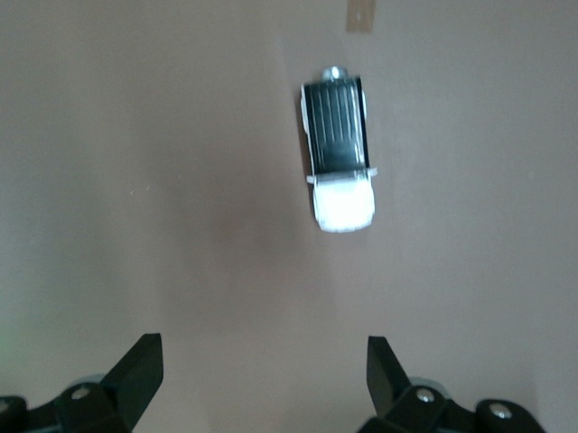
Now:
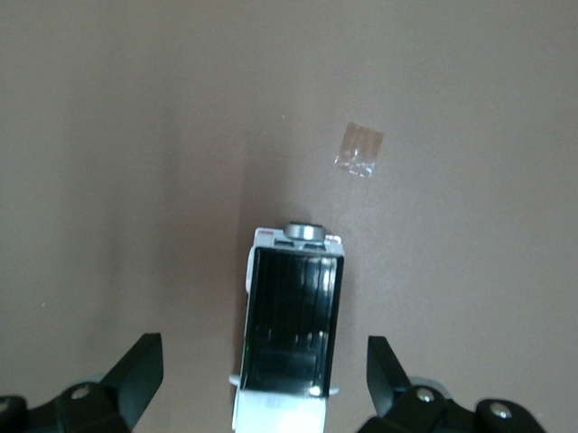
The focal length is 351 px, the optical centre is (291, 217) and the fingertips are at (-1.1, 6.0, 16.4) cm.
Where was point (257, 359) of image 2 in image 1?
[320, 153]
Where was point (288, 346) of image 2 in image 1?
[338, 144]
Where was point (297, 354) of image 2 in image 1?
[344, 144]
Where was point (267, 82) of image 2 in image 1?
out of view
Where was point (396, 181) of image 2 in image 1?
[391, 30]
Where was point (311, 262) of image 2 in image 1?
[340, 87]
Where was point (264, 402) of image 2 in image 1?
[331, 187]
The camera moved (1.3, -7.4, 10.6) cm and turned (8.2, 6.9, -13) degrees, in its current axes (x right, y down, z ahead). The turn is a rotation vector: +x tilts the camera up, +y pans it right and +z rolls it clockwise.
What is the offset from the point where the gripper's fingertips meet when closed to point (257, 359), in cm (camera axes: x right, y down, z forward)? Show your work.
Match in image 1: (320, 153)
Lens distortion: small
Corrected for the turn = (320, 153) rotated by (-8.2, -6.9, 13) degrees = (286, 207)
Shift in y = 207 - 359 = -152 px
Pixels from centre = 207 - 217 = -10 px
Depth = (focal length * move down - pixels from centre * move ahead) / shift = (351 * (-7.4) - (-10) * 10.6) / (-152) = (-2597.4 - (-106)) / (-152) = -2491.4 / (-152) = 16.4 cm
Right of the camera = (x - centre x) * depth / focal length = (257 - 291) * 16.4 / 351 = -1.6 cm
Down from the camera = (y - centre y) * depth / focal length = (359 - 217) * 16.4 / 351 = 6.6 cm
From the fingertips = (right, down, depth) - fingertips = (-1.6, 6.6, 16.4) - (-1.1, 6.0, 16.4) = (-0.5, 0.6, 0.0) cm
Between the fingers? yes
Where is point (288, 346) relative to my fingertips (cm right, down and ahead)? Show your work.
Match in image 1: (338, 144)
Lens distortion: small
Corrected for the turn = (338, 144) rotated by (-8.2, -6.9, 13) degrees = (304, 203)
Shift in y = 203 - 346 = -143 px
Pixels from centre = 203 - 217 = -14 px
Depth = (focal length * move down - pixels from centre * move ahead) / shift = (351 * (-7.4) - (-14) * 10.6) / (-143) = (-2597.4 - (-148.4)) / (-143) = -2449 / (-143) = 17.1 cm
Right of the camera = (x - centre x) * depth / focal length = (288 - 291) * 17.1 / 351 = -0.1 cm
Down from the camera = (y - centre y) * depth / focal length = (346 - 217) * 17.1 / 351 = 6.3 cm
From the fingertips = (right, down, depth) - fingertips = (-0.1, 6.3, 17.1) - (-1.1, 6.0, 16.4) = (1.0, 0.3, 0.7) cm
Between the fingers? maybe
